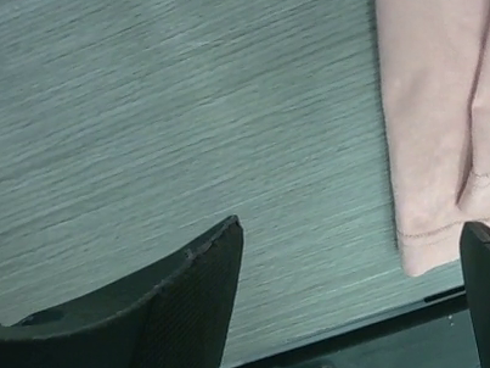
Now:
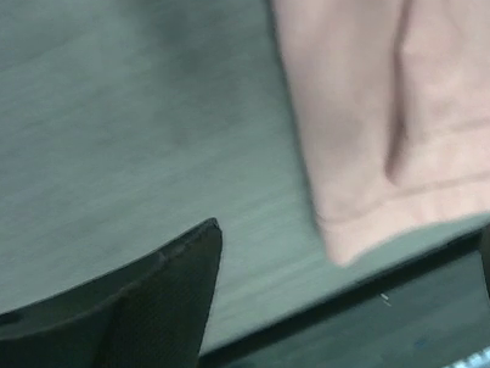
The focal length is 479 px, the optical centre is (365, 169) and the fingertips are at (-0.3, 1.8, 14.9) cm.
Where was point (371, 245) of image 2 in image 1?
[441, 264]
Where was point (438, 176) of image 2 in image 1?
out of view
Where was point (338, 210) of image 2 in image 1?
[415, 227]
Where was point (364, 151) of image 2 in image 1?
[439, 181]
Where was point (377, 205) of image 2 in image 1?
[447, 227]
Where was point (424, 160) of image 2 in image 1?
[488, 193]
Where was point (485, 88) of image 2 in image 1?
out of view
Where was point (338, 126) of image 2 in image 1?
[420, 158]
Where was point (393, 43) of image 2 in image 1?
[467, 99]
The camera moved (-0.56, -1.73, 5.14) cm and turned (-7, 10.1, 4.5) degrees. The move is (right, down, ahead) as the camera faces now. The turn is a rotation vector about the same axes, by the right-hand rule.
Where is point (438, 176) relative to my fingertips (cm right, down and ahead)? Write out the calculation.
In image 1: out of view, so can't triangulate
Depth ≈ 20.1 cm
Right of the camera = (x - centre x) × depth / focal length = (438 - 365) × 20.1 / 479 = 3.1 cm
Down from the camera = (y - centre y) × depth / focal length = (176 - 169) × 20.1 / 479 = 0.3 cm
Offset = (right, down, depth) - fingertips = (3.1, 0.3, 20.1) - (-0.3, 1.8, 14.9) = (3.4, -1.5, 5.2) cm
Between the fingers? no
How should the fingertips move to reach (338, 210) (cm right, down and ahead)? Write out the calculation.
In image 1: (415, 227)
Lens distortion: small
Without the rotation = (415, 227) rotated by (7, -10.1, -4.5) degrees = (332, 167)
Parallax in y = 167 - 210 = -43 px
Pixels from centre = 167 - 169 = -2 px
Depth = (focal length × move down - pixels from centre × move ahead) / parallax = (479 × (-1.73) - (-2) × 5.14) / (-43) = (-828.67 - (-10.28)) / (-43) = -818.39 / (-43) = 19.0 cm
Right of the camera = (x - centre x) × depth / focal length = (338 - 365) × 19.0 / 479 = -1.1 cm
Down from the camera = (y - centre y) × depth / focal length = (210 - 169) × 19.0 / 479 = 1.6 cm
Offset = (right, down, depth) - fingertips = (-1.1, 1.6, 19.0) - (-0.3, 1.8, 14.9) = (-0.8, -0.2, 4.1) cm
Between the fingers? no
